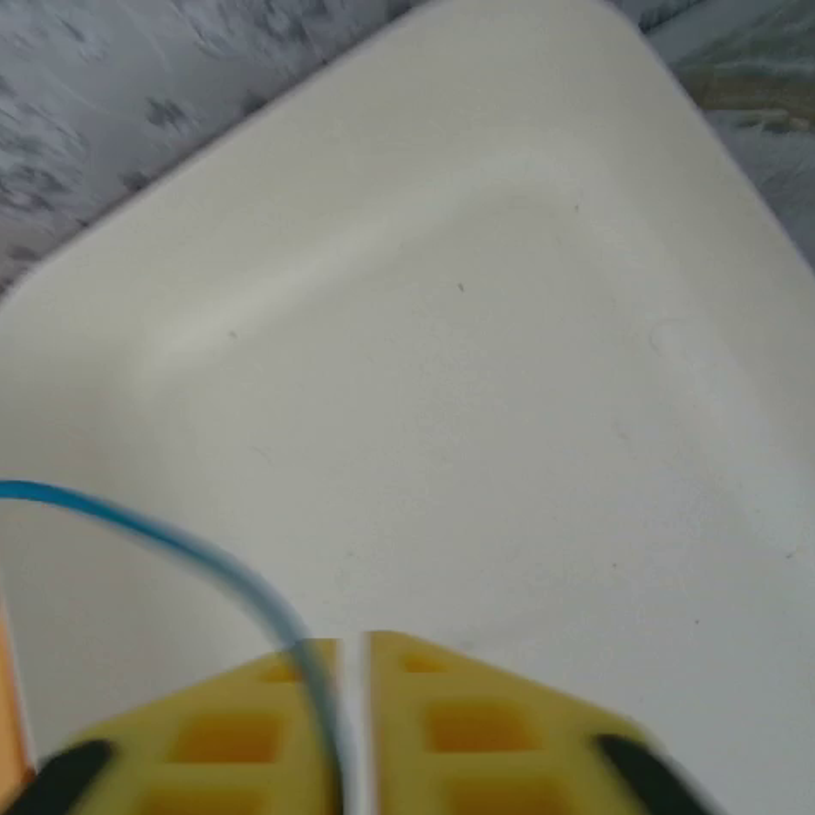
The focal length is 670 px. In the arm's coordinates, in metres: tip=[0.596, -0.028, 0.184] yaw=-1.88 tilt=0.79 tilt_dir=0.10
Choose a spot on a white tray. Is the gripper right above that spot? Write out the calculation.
White tray: at (464, 344)
Spot straight below the gripper: (521, 622)
Error right in the image ≈ -0.012 m
Error up in the image ≈ 0.103 m
Image right, in the arm's axes = (cos(yaw), sin(yaw)) = (cos(-1.88), sin(-1.88)) = (-0.304, -0.953)
Image up, in the arm's axes = (-sin(yaw), cos(yaw)) = (0.953, -0.304)
Move = error right × image right + error up × image up = -0.012 × (-0.304, -0.953) + 0.103 × (0.953, -0.304) = (0.102, -0.020) m
Goal = tip + move = (0.596, -0.028) + (0.102, -0.020) = (0.698, -0.048) m
Length of the move = √(0.102² + (-0.020)²) = 0.104 m
Lined up (within 0.02 m)? 0.104 ≥ 0.02, so no
